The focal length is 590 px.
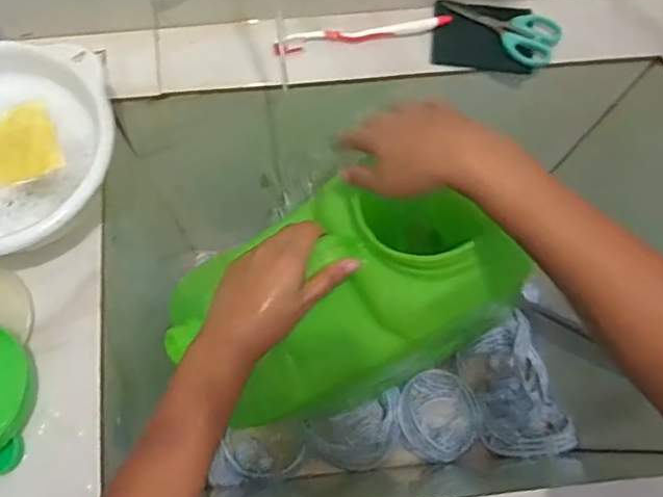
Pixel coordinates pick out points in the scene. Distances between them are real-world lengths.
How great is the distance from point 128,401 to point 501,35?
21.07 inches

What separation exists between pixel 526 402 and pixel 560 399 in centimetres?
4.7

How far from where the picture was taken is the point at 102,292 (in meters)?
0.523

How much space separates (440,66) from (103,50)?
1.168 feet

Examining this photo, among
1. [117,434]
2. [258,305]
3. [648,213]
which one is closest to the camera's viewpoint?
[258,305]

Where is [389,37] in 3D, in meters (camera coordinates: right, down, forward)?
(0.061, -0.227, 0.650)

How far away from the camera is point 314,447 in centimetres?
87.2

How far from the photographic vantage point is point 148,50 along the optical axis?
0.622 meters

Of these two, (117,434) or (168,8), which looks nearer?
(117,434)

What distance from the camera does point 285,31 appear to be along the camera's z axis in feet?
2.103

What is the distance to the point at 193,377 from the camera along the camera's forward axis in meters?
0.410

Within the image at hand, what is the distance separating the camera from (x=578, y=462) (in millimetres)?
861

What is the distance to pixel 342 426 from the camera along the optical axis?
0.912 metres

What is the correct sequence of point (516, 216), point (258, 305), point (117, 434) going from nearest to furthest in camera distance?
point (516, 216) → point (258, 305) → point (117, 434)

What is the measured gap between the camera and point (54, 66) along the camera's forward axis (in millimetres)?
515

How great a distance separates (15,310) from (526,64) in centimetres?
55.9

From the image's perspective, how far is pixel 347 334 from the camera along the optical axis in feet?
1.754

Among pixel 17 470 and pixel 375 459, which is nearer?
pixel 17 470

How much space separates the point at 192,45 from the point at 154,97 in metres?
0.074

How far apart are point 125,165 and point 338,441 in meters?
0.505

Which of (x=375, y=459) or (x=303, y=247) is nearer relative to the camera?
(x=303, y=247)

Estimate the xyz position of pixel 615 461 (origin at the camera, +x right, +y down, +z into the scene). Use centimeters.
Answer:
(37.4, 28.3, 83.2)

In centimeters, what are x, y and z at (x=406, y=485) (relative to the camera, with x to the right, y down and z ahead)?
(10.9, 35.2, 89.7)
